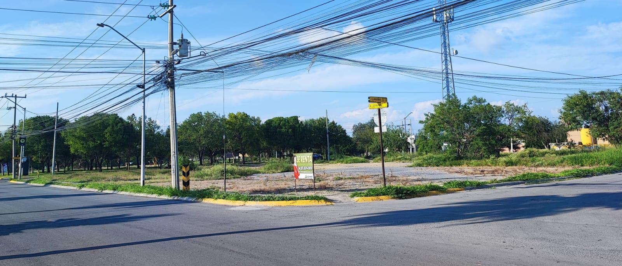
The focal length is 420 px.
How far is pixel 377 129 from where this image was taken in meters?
17.5

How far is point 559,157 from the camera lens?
34.4 m

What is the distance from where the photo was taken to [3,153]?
67062 millimetres

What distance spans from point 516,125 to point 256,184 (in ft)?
147

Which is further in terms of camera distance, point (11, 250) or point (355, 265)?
point (11, 250)

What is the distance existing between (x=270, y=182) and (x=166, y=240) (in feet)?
59.5

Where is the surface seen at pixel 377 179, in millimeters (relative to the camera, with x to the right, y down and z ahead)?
(4203, 2921, 26375)

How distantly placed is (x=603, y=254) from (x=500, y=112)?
37098mm

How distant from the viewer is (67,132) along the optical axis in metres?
62.7

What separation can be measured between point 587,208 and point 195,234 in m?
10.3

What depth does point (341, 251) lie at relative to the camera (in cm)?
718

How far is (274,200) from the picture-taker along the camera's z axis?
51.3 ft

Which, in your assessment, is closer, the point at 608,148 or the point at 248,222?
the point at 248,222

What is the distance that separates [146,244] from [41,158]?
249 ft

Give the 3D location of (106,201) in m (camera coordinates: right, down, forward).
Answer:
(-9.02, 3.03, 18.38)

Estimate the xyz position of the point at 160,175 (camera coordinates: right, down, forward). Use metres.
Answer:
(-15.97, 4.47, 44.09)

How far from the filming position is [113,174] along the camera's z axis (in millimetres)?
47469

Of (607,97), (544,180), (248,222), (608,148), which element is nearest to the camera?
(248,222)

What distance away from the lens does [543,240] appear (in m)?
7.69

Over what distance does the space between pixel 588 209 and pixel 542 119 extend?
67075 millimetres

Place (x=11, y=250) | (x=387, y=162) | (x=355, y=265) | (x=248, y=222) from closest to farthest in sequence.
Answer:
(x=355, y=265), (x=11, y=250), (x=248, y=222), (x=387, y=162)

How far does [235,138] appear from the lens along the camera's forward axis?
7469 cm

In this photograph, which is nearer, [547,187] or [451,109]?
[547,187]
